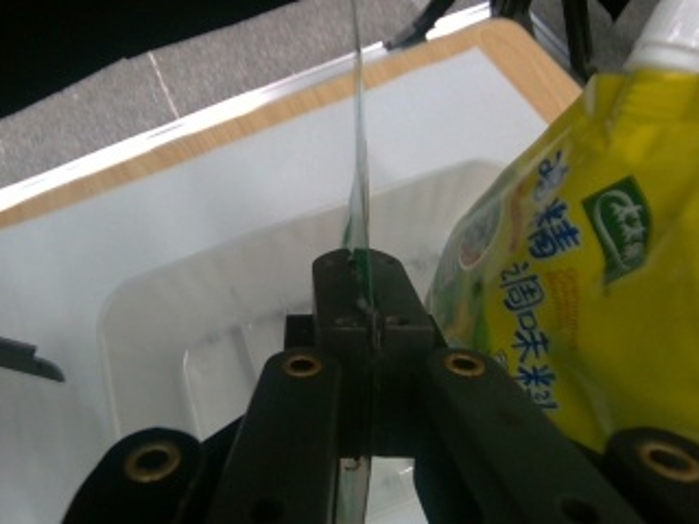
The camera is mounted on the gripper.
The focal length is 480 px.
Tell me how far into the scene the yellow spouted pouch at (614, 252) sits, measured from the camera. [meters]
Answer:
Looks like 0.163 m.
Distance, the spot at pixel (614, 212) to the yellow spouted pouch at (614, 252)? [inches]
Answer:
Somewhere around 0.5 in.
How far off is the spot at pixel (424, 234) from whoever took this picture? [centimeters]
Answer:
I'd say 31.7 cm.
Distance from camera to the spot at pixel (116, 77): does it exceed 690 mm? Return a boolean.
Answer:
True
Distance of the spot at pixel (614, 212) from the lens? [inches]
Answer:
6.4 in from the camera.
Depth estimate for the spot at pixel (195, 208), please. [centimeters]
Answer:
It's 35.9 cm away.
